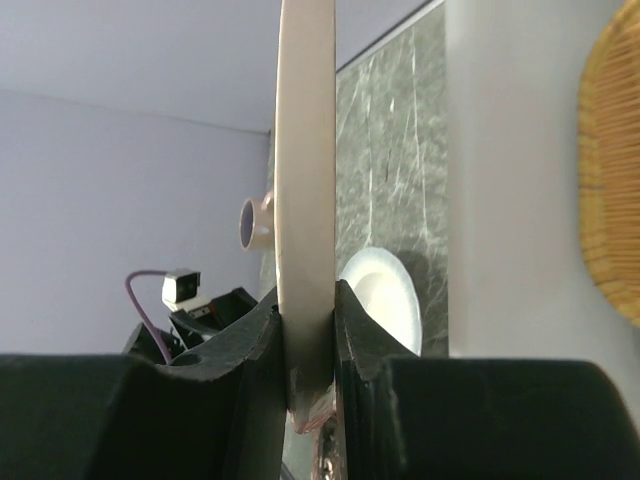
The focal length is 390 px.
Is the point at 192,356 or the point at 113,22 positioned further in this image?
the point at 113,22

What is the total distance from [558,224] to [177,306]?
1.555 ft

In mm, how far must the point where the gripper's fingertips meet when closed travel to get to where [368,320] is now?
52

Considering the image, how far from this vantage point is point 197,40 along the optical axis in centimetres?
58.6

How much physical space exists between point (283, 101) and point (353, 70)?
1.816ft

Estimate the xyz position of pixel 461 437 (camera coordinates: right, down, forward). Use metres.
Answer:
(0.010, 0.015, 0.029)

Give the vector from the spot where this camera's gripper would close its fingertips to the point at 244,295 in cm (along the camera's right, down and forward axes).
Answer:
(-12.2, 7.0, 45.4)

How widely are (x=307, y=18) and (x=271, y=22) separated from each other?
503mm

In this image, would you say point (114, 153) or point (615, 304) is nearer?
point (615, 304)

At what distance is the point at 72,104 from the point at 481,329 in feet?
3.034

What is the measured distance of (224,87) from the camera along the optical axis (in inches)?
29.65

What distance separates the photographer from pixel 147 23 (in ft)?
1.778

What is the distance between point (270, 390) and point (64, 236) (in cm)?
90.4

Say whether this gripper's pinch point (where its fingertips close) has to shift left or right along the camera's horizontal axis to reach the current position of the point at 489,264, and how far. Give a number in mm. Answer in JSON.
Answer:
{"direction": "right", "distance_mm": 96}

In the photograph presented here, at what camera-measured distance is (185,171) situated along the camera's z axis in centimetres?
91.4

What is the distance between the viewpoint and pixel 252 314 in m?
0.104

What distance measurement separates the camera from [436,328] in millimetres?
408

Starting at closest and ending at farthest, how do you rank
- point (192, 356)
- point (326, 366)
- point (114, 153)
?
point (192, 356)
point (326, 366)
point (114, 153)

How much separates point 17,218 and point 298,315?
0.904 m

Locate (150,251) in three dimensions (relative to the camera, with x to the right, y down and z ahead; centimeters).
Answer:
(-39.8, 3.1, 87.9)

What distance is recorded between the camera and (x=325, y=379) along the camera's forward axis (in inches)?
4.38

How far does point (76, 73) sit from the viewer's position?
701 millimetres

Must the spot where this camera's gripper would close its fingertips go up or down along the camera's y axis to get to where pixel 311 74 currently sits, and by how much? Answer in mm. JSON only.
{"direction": "up", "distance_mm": 60}

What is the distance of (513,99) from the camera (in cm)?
23.3

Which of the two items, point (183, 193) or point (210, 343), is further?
point (183, 193)

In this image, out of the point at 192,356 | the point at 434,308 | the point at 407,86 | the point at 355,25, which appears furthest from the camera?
the point at 355,25

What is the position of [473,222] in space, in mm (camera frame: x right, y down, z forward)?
(82, -9, 220)
